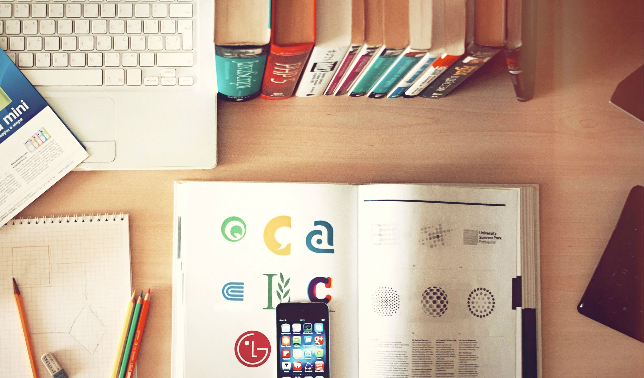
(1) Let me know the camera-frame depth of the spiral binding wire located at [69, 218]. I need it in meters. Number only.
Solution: 0.511
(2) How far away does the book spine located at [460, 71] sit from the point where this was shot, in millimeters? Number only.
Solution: 474
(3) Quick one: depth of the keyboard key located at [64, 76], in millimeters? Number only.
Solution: 494
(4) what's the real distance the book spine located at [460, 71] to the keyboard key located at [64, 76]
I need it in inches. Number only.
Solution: 15.9
